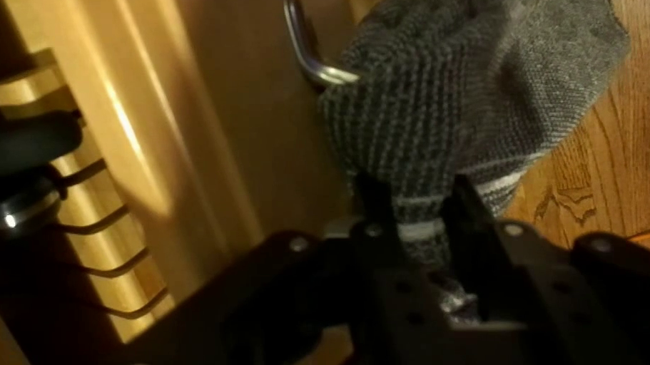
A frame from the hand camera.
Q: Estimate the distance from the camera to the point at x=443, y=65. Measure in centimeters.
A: 15.2 cm
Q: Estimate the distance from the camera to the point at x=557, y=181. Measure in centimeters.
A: 105.3 cm
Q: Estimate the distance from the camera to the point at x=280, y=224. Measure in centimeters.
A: 15.5 cm
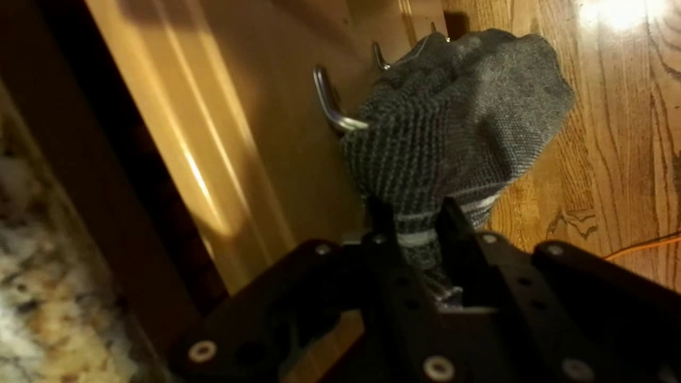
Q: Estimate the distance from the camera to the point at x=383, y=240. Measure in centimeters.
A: 12.7 cm
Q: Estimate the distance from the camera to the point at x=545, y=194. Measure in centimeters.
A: 101.0 cm
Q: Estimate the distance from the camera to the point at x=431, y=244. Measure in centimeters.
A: 16.3 cm
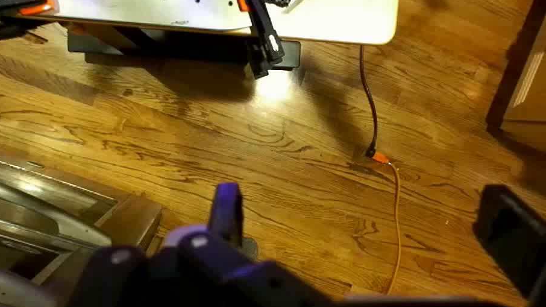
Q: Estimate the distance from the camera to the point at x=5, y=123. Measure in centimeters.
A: 143.4 cm
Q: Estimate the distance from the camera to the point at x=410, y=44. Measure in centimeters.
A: 155.7 cm
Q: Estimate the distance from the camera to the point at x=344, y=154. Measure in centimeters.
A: 155.9 cm
